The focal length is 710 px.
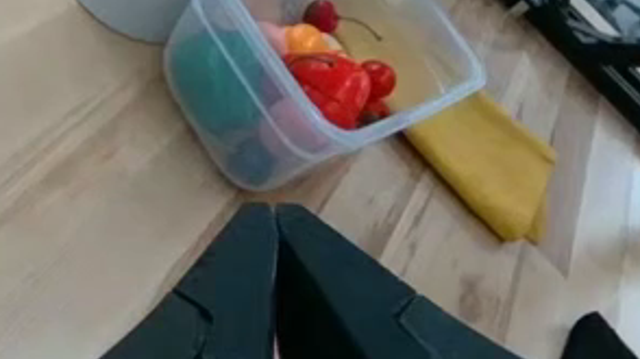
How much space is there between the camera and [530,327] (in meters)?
0.487

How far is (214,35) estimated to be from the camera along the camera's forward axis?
0.335 m

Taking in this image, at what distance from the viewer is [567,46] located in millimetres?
769

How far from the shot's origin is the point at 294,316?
0.291ft

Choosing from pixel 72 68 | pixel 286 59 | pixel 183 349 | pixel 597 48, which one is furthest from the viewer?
pixel 597 48

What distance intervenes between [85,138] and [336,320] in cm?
28.7

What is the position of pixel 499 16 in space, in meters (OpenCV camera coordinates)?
(0.175, -0.163, 0.719)

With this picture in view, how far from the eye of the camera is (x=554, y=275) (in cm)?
53.7

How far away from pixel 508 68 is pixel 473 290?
0.276 m

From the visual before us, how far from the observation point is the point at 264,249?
0.088m

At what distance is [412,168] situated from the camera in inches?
19.44

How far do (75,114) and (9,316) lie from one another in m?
0.108

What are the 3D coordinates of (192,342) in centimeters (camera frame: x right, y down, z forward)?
(-1.2, 1.5, 6.4)

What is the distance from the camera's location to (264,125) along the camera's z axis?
0.335 meters

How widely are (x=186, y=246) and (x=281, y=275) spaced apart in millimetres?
263

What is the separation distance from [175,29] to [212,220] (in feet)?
0.330

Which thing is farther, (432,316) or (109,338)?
(109,338)

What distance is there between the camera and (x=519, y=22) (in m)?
0.743

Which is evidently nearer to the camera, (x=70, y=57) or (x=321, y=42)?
(x=70, y=57)

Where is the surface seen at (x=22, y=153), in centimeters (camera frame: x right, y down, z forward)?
(-13.5, -1.1, 30.7)

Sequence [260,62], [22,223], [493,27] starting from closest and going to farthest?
[22,223] < [260,62] < [493,27]

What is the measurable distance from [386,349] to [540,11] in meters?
0.750

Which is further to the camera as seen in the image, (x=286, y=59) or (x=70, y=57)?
(x=286, y=59)
